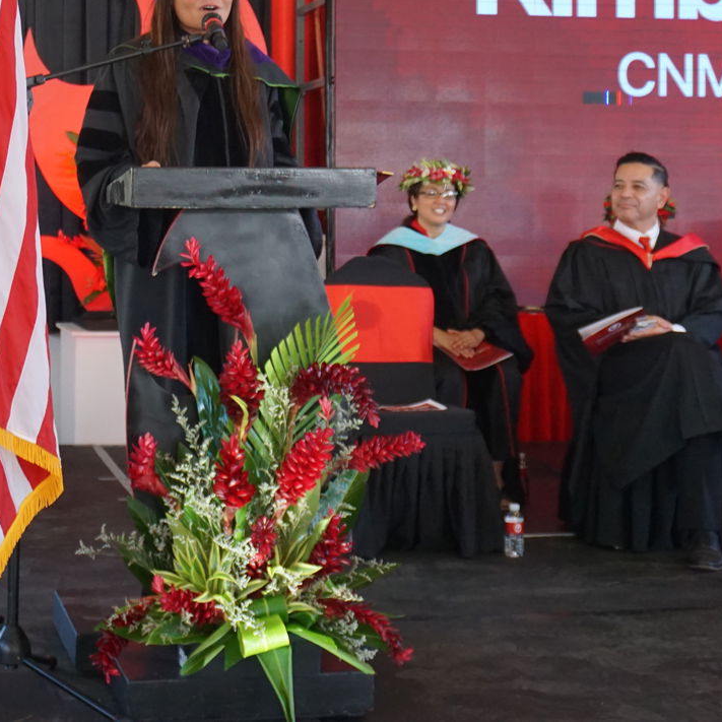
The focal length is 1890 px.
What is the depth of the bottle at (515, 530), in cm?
585.0
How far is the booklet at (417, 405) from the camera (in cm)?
600.0
